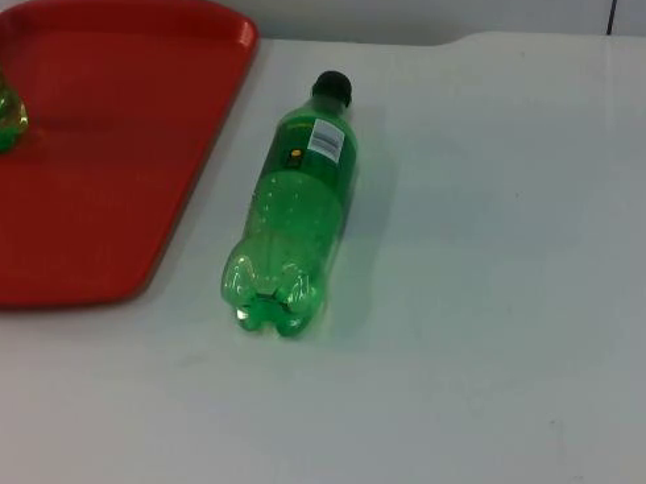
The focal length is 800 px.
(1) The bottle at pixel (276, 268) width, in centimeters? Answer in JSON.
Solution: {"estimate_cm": 6.2}
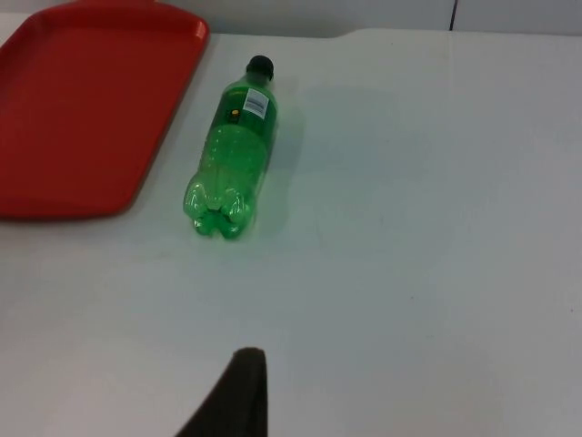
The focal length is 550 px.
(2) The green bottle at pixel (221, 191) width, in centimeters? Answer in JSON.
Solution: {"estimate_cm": 6.1}
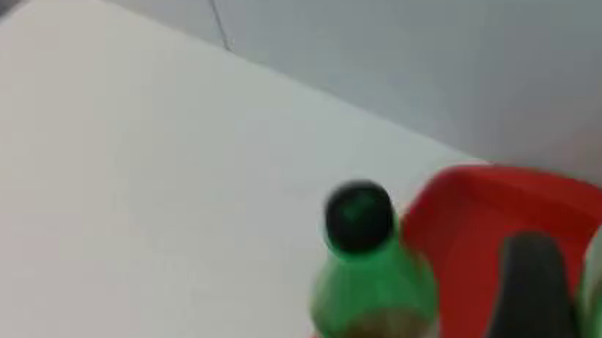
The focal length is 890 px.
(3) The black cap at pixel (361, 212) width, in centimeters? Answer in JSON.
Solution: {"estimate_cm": 2.9}
